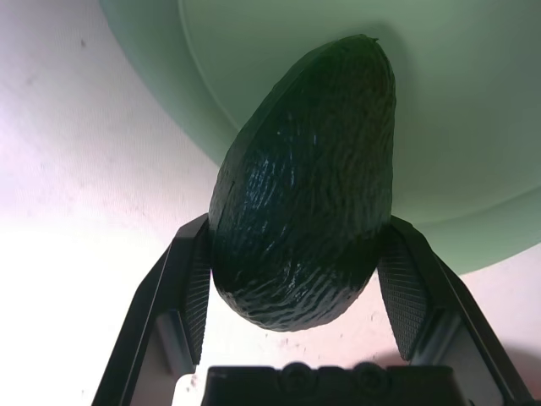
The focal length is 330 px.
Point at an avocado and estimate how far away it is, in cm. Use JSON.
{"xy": [299, 211], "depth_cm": 8.7}
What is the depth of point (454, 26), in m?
0.11
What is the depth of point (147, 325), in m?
0.07
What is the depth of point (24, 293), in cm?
19.0
